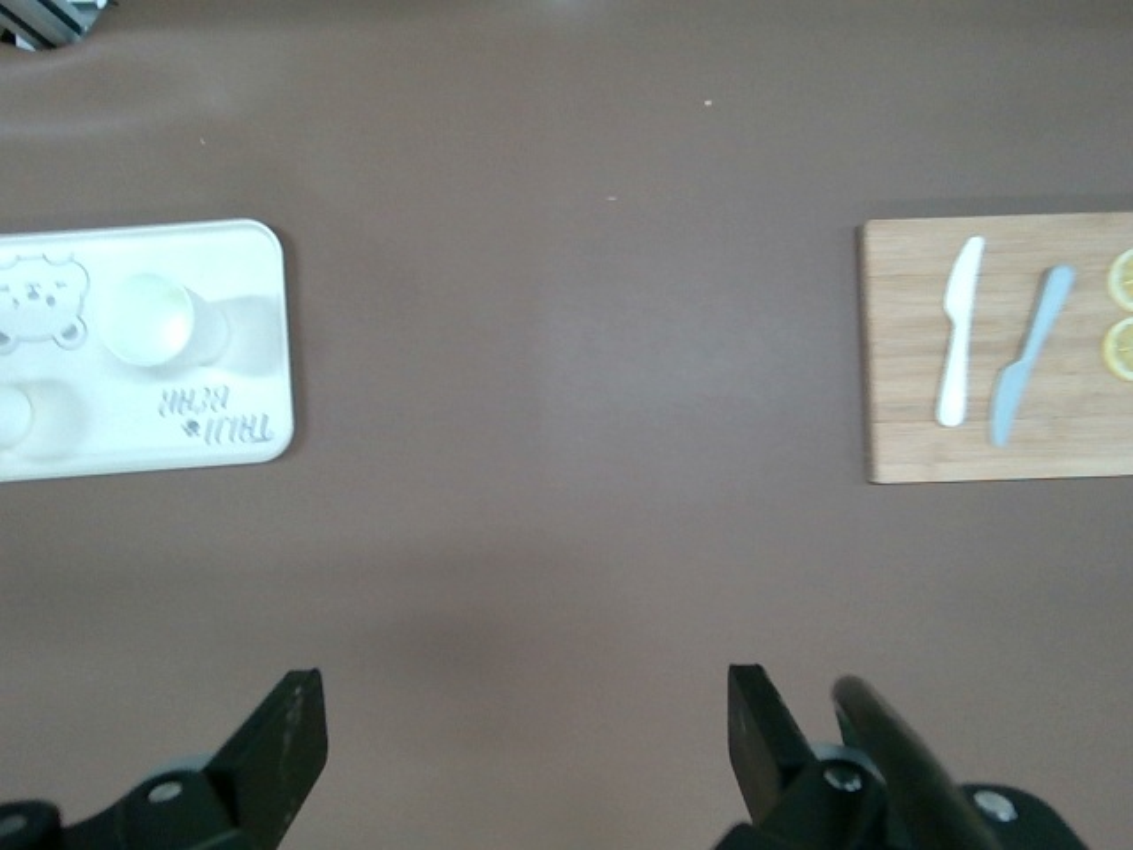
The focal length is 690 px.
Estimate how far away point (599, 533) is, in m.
0.624
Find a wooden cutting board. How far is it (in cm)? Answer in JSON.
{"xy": [1071, 429], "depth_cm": 61.3}
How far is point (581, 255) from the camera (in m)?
0.629
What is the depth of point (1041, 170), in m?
0.629
